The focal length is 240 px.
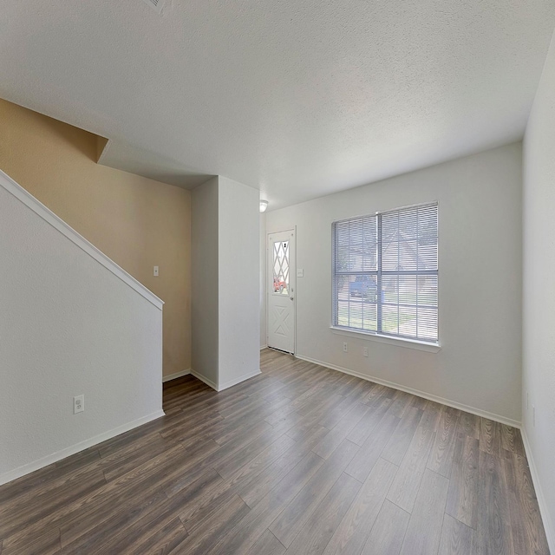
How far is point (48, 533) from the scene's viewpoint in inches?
50.3

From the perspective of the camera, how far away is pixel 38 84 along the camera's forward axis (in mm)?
1510

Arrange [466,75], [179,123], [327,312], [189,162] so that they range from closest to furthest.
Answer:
[466,75], [179,123], [189,162], [327,312]

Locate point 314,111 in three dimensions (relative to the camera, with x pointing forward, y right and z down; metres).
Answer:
(1.76, 0.27, -1.20)

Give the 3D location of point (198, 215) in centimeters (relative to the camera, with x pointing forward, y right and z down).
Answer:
(334, -109, -85)

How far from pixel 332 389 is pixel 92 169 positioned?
3.70m

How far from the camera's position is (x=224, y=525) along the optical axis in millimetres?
1329

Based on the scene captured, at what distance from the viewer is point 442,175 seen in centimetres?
261

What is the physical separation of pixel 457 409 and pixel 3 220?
4.11m

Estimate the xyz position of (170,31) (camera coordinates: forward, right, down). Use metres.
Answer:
(1.19, -0.52, -1.20)

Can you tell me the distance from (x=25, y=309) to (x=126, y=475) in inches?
52.9

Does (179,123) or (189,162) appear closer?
(179,123)

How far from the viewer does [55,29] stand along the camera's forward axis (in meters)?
1.18

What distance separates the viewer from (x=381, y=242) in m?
3.13

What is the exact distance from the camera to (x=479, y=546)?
1.23 m

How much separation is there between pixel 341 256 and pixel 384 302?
0.89m

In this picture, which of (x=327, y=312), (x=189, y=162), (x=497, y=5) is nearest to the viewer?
(x=497, y=5)

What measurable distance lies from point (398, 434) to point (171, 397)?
91.9 inches

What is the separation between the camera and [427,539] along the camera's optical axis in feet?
4.12

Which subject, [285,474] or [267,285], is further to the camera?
[267,285]

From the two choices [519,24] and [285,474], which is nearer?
[519,24]

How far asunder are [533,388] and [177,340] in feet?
11.7

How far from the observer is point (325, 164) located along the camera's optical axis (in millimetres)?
2613
